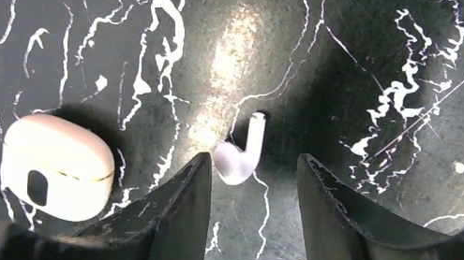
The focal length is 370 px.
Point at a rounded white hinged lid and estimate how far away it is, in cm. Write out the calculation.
Position in the image: (59, 146)
Edge pixels: (11, 126), (114, 168)
Span in the image = √((114 − 11)² + (168 − 126)²) = 111 px
Real span ≈ 4.9 cm
Distance from the camera = focal length × real span / span in the image = 370 × 4.9 / 111 = 16.3 cm
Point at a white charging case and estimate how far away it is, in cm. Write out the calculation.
Position in the image: (57, 166)
Edge pixels: (3, 145), (111, 188)
Span in the image = √((111 − 3)² + (188 − 145)²) = 116 px
Real span ≈ 5.2 cm
Distance from the camera = focal length × real span / span in the image = 370 × 5.2 / 116 = 16.6 cm
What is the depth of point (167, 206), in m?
0.09
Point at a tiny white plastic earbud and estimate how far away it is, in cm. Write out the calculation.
Position in the image: (236, 164)
Edge pixels: (219, 175), (263, 131)
Span in the image = √((263 − 219)² + (175 − 131)²) = 62 px
Real span ≈ 2.7 cm
Distance from the camera = focal length × real span / span in the image = 370 × 2.7 / 62 = 16.1 cm
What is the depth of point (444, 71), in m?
0.13
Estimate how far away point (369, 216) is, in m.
0.08
